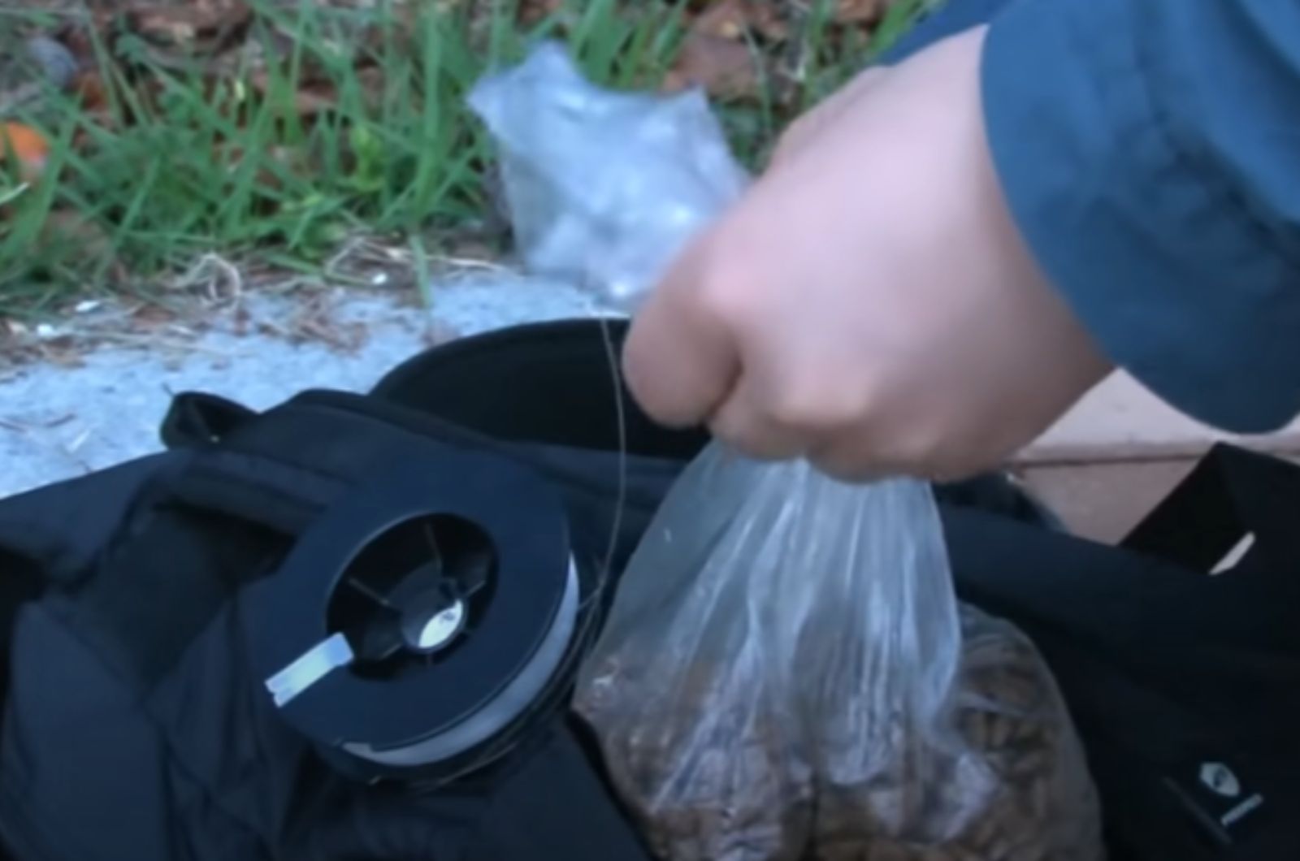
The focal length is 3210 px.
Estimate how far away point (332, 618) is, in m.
0.892
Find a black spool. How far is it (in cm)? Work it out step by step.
Location: (424, 618)
Edge pixels: (296, 727), (559, 504)
Apparent size = sqrt((559 - 296)^2 + (727 - 504)^2) = 345 px
Real size: about 9.5 cm
Depth = focal length * real size / apparent size = 3210 * 9.5 / 345 = 88.4 cm
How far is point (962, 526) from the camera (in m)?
0.963
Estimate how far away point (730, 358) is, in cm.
67.2
